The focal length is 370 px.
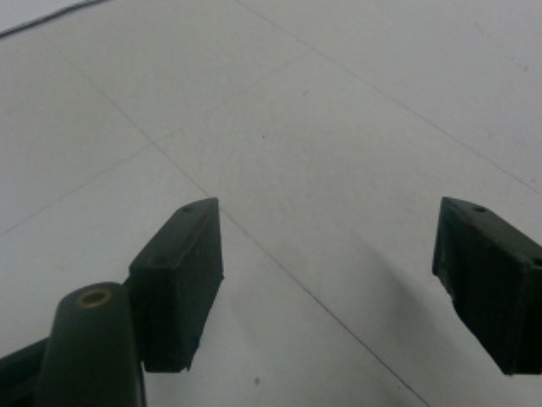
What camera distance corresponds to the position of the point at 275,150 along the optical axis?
147mm

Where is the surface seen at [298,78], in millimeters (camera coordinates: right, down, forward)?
(13, -58, 171)

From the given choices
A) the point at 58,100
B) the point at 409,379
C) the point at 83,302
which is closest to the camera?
the point at 83,302

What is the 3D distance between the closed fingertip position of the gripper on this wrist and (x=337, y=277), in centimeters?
2.0

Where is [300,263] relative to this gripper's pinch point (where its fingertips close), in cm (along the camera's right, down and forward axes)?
(-0.7, 1.3, 1.0)

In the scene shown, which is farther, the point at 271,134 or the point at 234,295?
the point at 271,134

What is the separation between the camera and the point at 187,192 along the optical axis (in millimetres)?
136

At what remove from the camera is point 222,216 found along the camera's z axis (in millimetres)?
131

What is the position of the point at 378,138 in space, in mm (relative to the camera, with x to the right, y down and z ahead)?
(45, -27, 152)

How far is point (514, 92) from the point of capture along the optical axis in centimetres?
17.0

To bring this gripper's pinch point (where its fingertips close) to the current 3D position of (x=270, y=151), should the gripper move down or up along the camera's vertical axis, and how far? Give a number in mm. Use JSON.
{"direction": "up", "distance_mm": 27}

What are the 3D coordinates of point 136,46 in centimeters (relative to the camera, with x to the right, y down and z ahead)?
(-6.4, -7.5, 18.1)

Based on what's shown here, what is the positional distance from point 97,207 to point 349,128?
10.2 centimetres

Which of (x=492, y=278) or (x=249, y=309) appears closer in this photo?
(x=492, y=278)

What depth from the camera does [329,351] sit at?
0.350 ft

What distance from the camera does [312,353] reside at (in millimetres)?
107

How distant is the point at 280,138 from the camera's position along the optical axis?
0.496 ft

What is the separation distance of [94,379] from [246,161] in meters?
0.103

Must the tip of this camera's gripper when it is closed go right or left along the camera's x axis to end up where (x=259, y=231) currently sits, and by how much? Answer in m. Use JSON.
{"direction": "left", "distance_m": 0.020}

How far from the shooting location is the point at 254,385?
102mm

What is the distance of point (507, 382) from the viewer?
0.102 m

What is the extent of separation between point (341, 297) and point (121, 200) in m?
0.083

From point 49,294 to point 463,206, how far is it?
120 mm

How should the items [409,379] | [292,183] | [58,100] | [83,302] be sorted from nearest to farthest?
[83,302]
[409,379]
[292,183]
[58,100]

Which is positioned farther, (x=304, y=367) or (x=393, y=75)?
(x=393, y=75)

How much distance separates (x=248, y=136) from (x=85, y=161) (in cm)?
6.2

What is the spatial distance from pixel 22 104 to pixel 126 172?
0.060 meters
